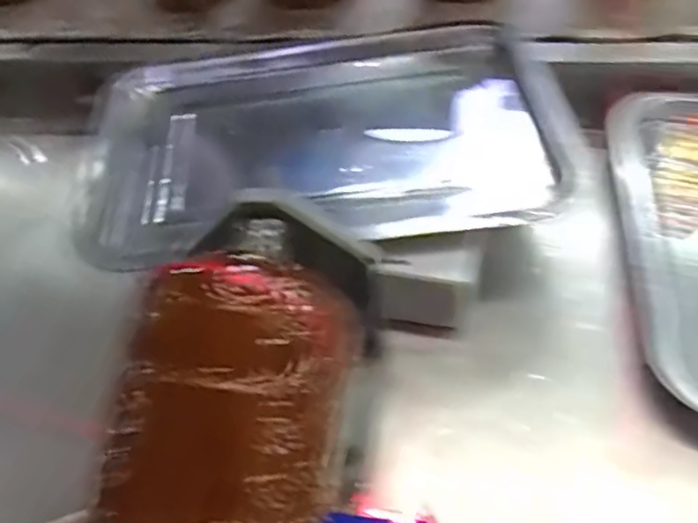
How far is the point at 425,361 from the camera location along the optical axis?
0.339 m

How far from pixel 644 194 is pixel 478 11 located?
0.230 meters

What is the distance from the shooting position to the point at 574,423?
12.51 inches

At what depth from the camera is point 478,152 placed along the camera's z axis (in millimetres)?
417

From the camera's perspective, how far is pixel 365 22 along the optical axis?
1.717 ft

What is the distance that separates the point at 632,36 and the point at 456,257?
0.276m

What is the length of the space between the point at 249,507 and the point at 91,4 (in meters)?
0.584

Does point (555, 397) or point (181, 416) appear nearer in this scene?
point (181, 416)

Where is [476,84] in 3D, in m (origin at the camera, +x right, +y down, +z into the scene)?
(0.094, -0.130, 0.438)

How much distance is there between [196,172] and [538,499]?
0.932 feet

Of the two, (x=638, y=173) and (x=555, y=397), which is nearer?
(x=555, y=397)

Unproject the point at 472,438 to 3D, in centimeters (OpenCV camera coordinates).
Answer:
(6.6, 9.4, 31.6)

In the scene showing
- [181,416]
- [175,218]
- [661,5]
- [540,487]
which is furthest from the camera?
[661,5]

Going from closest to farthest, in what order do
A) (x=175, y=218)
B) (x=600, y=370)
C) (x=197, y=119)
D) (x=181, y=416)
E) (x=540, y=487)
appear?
(x=181, y=416)
(x=540, y=487)
(x=600, y=370)
(x=175, y=218)
(x=197, y=119)

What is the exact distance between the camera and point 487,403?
32.9 cm

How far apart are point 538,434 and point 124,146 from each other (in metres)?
0.312

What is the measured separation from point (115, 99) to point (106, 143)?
4.6 centimetres

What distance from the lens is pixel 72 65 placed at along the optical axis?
520mm

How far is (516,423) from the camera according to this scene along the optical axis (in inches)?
12.66

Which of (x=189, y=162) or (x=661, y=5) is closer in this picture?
(x=189, y=162)

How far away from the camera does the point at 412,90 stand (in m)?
0.448

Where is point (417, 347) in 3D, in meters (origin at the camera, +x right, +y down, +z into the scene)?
(0.039, 0.049, 0.342)

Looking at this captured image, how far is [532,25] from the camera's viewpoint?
1.624ft
